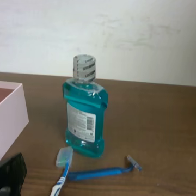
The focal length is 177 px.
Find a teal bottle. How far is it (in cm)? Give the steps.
Pixel: (85, 109)
Edge pixels: (66, 106), (107, 106)
Apparent size = 107 - 66 = 41 px
Physical size: about 6.7 cm
Depth = focal length * physical size / apparent size = 177 * 6.7 / 41 = 28.9 cm
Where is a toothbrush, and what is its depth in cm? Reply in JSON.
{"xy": [64, 157], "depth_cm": 29.9}
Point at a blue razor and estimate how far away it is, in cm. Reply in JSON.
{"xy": [109, 171], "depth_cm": 28.5}
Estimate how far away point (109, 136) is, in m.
0.37
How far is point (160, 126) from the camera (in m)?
0.42
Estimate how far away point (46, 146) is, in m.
0.33
